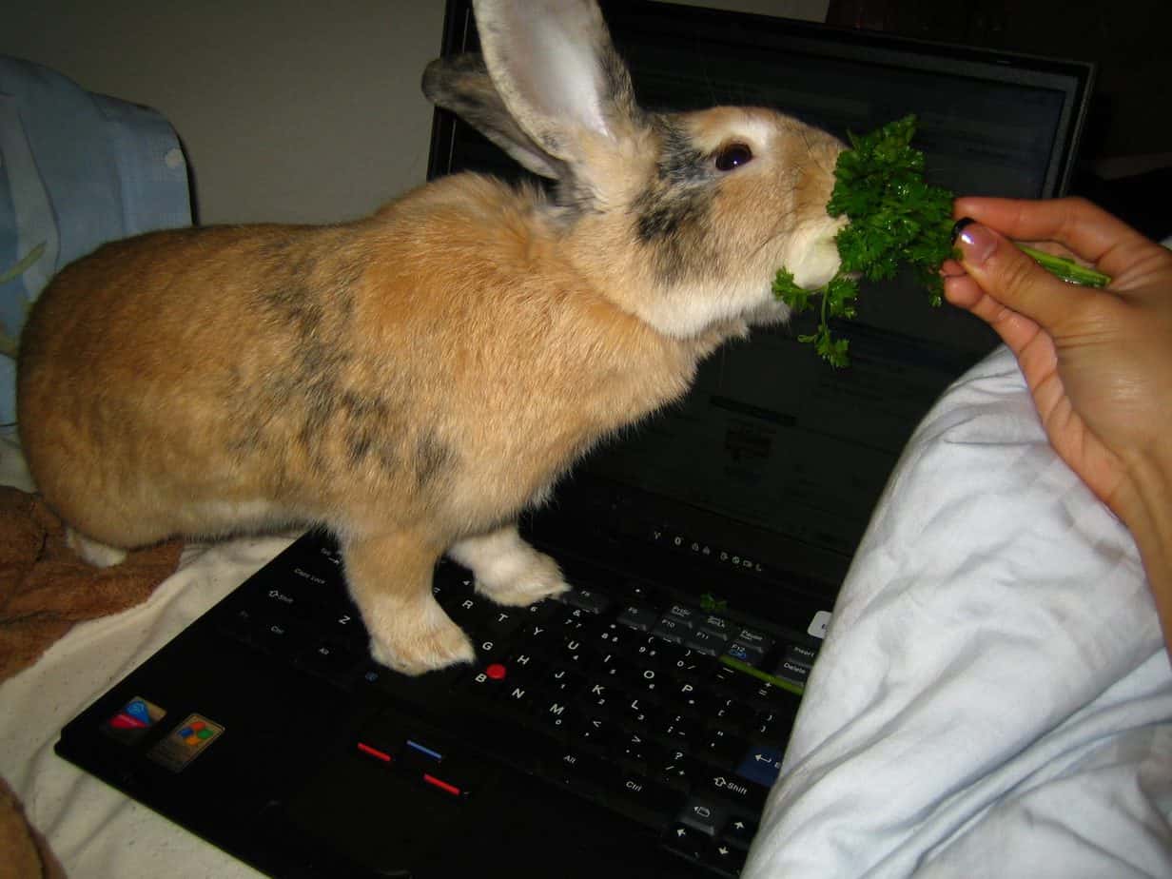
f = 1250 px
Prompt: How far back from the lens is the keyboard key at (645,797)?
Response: 17 inches.

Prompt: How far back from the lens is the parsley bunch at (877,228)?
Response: 17 inches.

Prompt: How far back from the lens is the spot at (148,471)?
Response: 20 inches.

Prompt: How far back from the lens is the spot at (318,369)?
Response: 19 inches.

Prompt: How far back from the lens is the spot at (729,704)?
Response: 18 inches.

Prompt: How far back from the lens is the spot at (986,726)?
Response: 15 inches.

